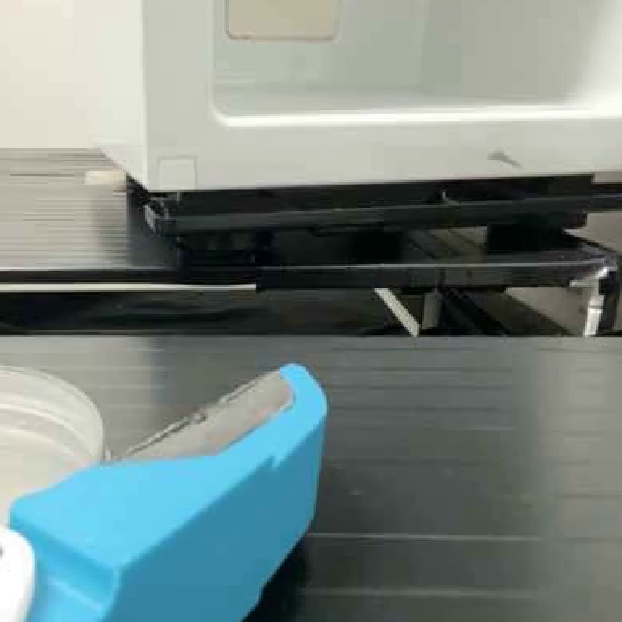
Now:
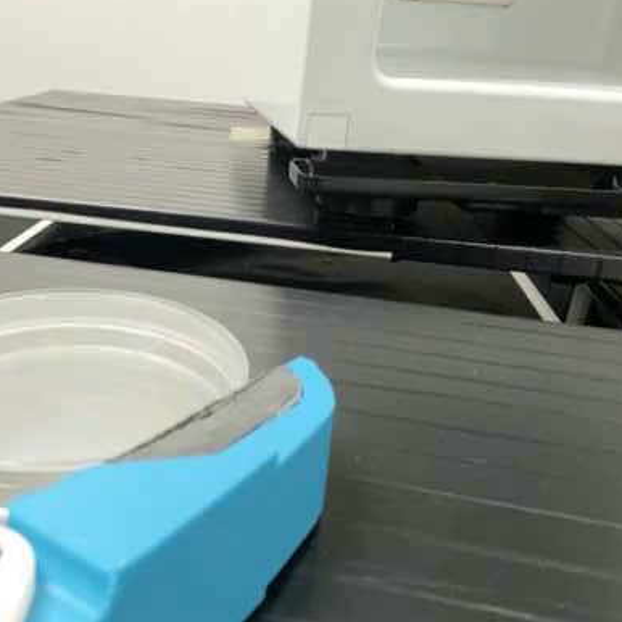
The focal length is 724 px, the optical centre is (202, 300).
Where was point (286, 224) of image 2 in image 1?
[150, 268]
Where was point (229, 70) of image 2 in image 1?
[75, 115]
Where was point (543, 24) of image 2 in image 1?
[364, 53]
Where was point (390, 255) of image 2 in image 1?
[254, 286]
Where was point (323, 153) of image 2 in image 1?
[177, 194]
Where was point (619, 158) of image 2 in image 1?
[445, 174]
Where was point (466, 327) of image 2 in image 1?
[332, 353]
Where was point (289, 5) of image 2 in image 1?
[124, 53]
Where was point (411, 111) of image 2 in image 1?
[254, 148]
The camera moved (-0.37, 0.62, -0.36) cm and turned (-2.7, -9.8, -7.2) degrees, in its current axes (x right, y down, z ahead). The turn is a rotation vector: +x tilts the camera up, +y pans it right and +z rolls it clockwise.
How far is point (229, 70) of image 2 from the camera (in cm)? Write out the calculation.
Match in image 1: (75, 115)
Lens distortion: small
Corrected for the turn = (75, 115) rotated by (2.7, 9.8, 7.2) degrees = (225, 74)
Parallax in x = 225 - 229 = -4 px, too small to triangulate
Depth by eye ~ 89.4 cm
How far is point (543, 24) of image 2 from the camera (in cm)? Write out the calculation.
Match in image 1: (364, 53)
Lens distortion: small
Corrected for the turn = (364, 53) rotated by (2.7, 9.8, 7.2) degrees = (540, 30)
Parallax in y = 30 - 24 = 6 px, too small to triangulate
Depth by eye ~ 61.0 cm
